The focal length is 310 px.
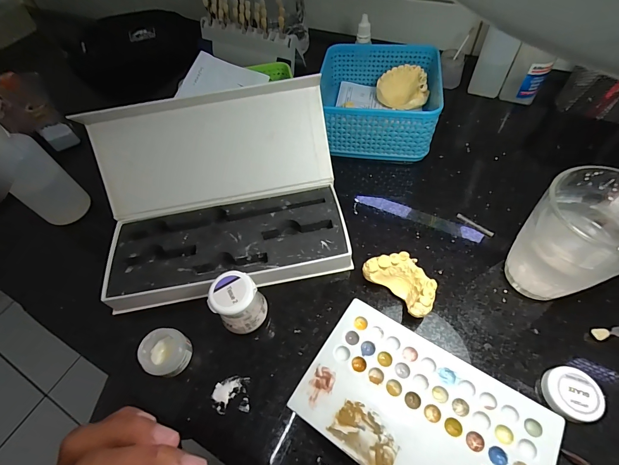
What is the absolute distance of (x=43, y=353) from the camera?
3.592ft

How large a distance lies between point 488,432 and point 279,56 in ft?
1.572

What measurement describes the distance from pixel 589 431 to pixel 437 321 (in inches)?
4.35

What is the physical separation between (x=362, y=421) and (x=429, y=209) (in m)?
0.199

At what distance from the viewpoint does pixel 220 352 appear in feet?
0.807

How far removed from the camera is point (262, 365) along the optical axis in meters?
0.239

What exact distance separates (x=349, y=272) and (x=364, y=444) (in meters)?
0.129

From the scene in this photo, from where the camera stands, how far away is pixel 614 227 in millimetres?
217

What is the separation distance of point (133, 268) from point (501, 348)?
0.308 meters

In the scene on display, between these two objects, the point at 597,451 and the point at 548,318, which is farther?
the point at 548,318

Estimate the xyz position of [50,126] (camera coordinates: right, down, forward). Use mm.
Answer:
(-419, -172, 501)

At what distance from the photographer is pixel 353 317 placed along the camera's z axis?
9.63 inches

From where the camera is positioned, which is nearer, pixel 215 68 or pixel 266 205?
pixel 266 205

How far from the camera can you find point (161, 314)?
0.270 meters

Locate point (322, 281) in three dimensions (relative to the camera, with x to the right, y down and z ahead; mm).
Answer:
(12, 44, 276)

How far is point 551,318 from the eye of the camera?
0.242 m

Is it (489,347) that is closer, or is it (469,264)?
(489,347)

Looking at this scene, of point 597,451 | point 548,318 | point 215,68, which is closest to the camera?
point 597,451

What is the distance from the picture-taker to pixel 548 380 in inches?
8.35

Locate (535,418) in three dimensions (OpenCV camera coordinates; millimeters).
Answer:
(145, 119, 199)

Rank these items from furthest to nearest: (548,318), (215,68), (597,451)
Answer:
(215,68)
(548,318)
(597,451)

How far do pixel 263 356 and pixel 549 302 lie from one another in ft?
0.762

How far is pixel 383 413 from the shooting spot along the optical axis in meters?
0.207
